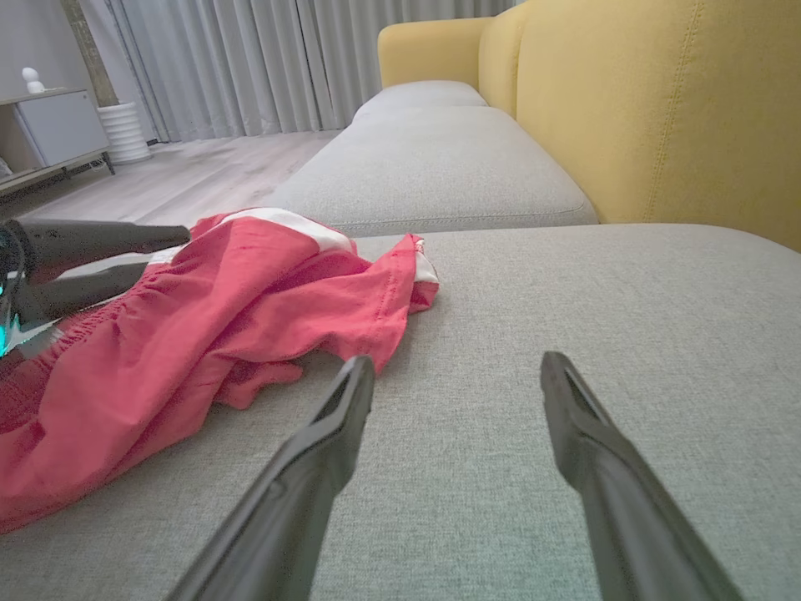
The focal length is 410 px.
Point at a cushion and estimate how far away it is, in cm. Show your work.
Position in the image: (437, 168)
Opposite edges: (291, 177), (556, 162)
Apparent size = sqrt((556 - 291)^2 + (177 - 162)^2) = 265 px
True size ≈ 48.5 cm
Depth = focal length * true size / apparent size = 410 * 48.5 / 265 = 75.0 cm
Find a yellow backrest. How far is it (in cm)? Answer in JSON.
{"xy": [701, 103], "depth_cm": 48.2}
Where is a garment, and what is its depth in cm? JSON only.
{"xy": [267, 293], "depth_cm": 23.3}
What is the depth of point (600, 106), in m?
0.661
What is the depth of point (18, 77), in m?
2.182
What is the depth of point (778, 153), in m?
0.505
